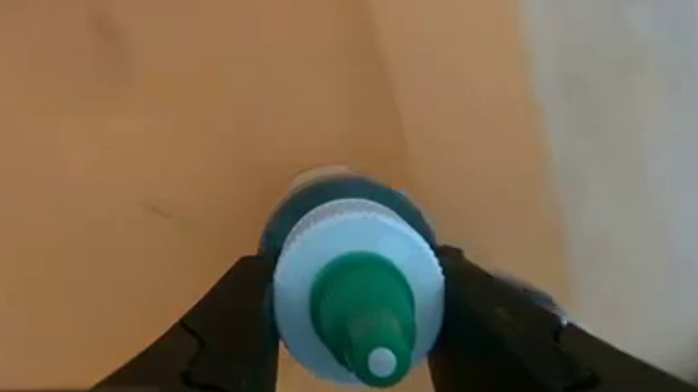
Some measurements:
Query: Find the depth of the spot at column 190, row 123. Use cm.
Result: 18.8 cm
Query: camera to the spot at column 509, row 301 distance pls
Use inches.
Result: 3.3 in
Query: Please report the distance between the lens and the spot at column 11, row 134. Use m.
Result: 0.168 m
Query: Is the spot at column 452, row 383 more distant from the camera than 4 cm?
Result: Yes
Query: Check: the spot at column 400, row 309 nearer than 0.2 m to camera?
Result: Yes
